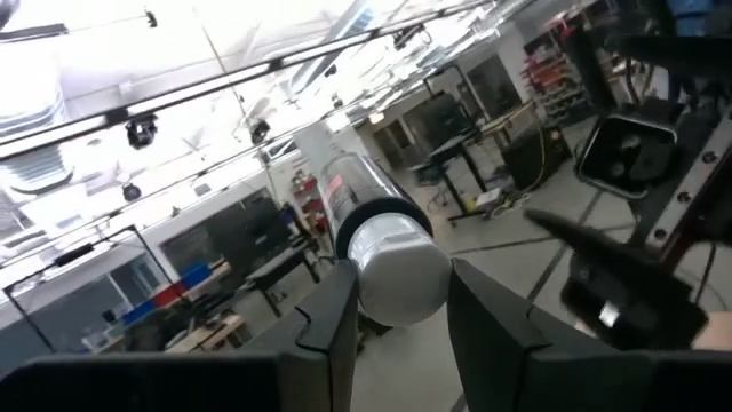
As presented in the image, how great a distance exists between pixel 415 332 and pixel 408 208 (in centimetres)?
301.5

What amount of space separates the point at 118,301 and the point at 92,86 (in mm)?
2441

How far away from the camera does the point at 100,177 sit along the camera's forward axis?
3936 millimetres

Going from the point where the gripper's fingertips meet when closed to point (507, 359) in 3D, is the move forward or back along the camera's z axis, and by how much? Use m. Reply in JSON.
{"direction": "back", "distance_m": 0.043}

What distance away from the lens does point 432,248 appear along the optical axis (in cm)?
9.7

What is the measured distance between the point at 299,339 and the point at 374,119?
517.8 centimetres

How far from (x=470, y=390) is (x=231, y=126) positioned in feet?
16.365

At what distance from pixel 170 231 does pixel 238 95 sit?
1.805 meters

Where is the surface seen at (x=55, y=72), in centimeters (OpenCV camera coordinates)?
(-208.4, -91.0, 243.3)

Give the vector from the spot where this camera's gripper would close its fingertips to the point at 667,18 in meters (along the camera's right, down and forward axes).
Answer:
(0.513, -0.354, 0.533)

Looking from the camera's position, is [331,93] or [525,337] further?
[331,93]

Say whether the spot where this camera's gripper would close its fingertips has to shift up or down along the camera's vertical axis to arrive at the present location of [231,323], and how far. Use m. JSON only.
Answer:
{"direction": "down", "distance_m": 0.751}

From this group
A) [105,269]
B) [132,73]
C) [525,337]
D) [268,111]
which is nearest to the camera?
[525,337]

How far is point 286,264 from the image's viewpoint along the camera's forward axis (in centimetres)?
305.5

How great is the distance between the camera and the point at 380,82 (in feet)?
16.666

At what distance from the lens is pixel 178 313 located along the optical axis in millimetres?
3004

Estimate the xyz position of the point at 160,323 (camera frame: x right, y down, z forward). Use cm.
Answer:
(-169.0, 92.1, 297.9)

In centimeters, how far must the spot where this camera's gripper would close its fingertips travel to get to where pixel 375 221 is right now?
1.8

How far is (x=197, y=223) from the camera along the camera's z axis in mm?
4525

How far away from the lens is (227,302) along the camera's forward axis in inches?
117.10

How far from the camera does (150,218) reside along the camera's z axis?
14.269ft

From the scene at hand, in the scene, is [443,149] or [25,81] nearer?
[25,81]

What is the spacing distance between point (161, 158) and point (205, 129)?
0.608 metres

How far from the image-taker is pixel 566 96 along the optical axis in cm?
496.3

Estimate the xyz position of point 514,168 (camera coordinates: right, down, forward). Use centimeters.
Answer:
(175.6, -49.4, 447.1)

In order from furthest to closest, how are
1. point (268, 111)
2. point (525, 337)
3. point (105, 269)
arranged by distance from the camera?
point (268, 111) → point (105, 269) → point (525, 337)

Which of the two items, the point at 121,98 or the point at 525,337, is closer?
the point at 525,337
